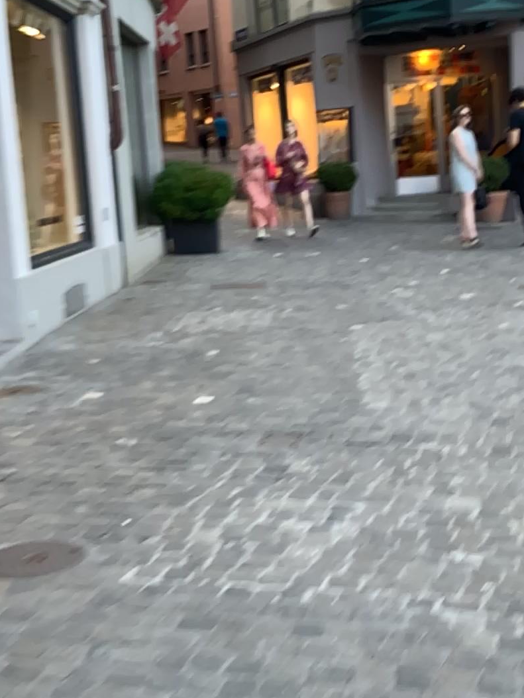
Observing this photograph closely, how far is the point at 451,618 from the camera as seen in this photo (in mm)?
2921

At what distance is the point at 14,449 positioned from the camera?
4.66 meters

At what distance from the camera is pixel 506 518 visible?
3.62 m

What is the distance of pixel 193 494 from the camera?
13.2 ft

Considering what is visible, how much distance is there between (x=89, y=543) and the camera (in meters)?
3.58

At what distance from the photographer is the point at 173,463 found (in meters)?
4.38

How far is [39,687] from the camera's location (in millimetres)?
2674

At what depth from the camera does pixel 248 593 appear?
3154 mm

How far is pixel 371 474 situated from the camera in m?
4.17

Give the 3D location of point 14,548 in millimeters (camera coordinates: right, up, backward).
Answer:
(-805, -652, -3564)
